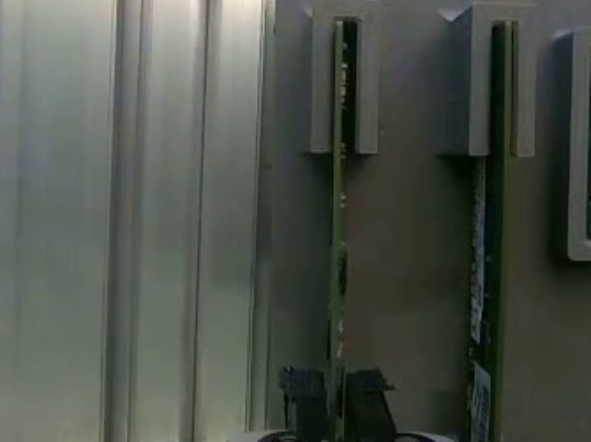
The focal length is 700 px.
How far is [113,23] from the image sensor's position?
0.184 m

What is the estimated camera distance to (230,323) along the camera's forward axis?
0.630ft

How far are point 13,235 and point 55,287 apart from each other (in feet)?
0.060

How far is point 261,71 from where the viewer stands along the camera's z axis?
185 millimetres

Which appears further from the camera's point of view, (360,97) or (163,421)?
(163,421)

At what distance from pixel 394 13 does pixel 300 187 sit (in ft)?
0.170

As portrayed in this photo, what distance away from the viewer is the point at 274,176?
0.609 ft

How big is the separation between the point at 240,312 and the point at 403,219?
0.051m

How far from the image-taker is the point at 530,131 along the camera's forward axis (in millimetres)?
157

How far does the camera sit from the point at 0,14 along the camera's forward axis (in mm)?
183

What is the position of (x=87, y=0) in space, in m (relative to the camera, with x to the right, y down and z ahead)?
(-0.056, -0.059, 0.183)

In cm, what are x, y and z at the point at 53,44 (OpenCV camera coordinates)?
(-6.5, -4.7, 18.4)

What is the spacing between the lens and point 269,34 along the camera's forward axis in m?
0.184

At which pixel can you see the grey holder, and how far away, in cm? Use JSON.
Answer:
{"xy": [413, 270], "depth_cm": 18.3}

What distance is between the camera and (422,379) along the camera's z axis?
186 mm

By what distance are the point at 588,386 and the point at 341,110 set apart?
102mm

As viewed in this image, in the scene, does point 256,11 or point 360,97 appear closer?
point 360,97

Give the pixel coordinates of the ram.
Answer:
(343,185)
